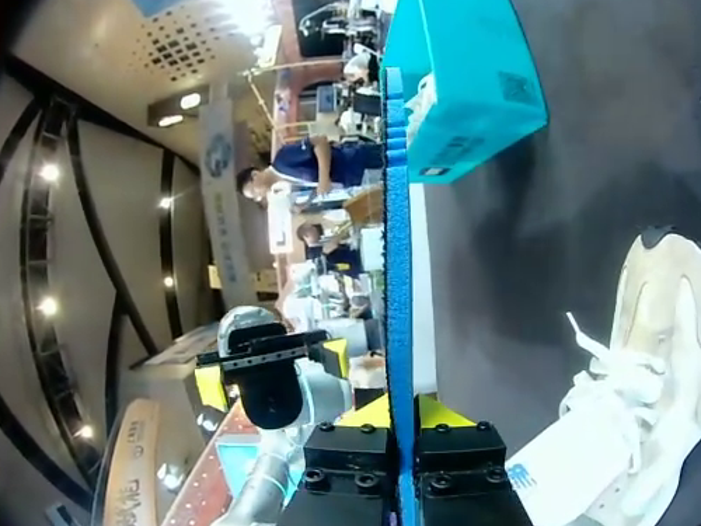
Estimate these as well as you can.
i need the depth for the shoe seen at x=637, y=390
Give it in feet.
about 0.3 feet
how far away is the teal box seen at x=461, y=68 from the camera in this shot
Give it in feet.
about 0.8 feet
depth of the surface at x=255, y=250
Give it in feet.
about 22.5 feet
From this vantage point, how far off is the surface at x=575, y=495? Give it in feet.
about 0.3 feet
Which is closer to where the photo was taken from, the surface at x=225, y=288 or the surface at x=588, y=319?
the surface at x=588, y=319
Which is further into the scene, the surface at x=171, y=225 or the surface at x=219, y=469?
the surface at x=171, y=225
